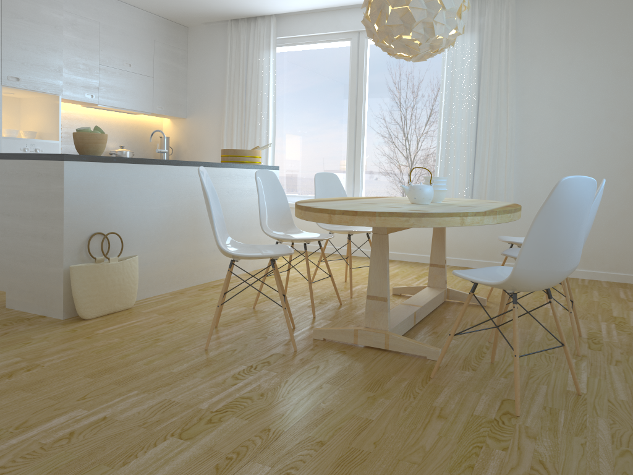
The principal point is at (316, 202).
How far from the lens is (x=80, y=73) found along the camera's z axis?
5537 mm

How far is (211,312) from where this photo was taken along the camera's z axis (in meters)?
3.40

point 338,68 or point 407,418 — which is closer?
point 407,418

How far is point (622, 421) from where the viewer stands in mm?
2017

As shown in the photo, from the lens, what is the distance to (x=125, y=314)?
330cm

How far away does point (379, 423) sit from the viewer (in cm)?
194

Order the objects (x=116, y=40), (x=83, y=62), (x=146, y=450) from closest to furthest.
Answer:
(x=146, y=450), (x=83, y=62), (x=116, y=40)

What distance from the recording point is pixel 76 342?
108 inches

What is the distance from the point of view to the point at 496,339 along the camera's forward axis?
101 inches

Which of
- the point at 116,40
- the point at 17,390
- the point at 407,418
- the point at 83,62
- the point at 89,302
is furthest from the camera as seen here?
the point at 116,40

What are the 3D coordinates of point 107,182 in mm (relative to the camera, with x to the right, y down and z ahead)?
(-1290, -129, 3383)

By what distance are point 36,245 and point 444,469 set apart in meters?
2.63

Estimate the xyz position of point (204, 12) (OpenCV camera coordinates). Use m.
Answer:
(-1.28, -2.19, 6.27)

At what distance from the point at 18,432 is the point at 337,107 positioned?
4.89 meters

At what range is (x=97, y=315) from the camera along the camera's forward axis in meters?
3.20

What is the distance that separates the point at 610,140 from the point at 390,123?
2.11 m

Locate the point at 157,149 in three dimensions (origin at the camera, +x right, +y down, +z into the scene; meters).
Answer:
(-1.11, -0.37, 3.84)

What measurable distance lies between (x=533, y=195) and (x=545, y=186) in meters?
0.13

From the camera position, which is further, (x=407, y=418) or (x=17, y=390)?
(x=17, y=390)

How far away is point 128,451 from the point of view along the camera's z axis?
1696mm

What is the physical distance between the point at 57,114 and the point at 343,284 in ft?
10.3

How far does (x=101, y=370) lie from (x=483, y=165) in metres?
4.04

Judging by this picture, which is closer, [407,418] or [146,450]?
[146,450]
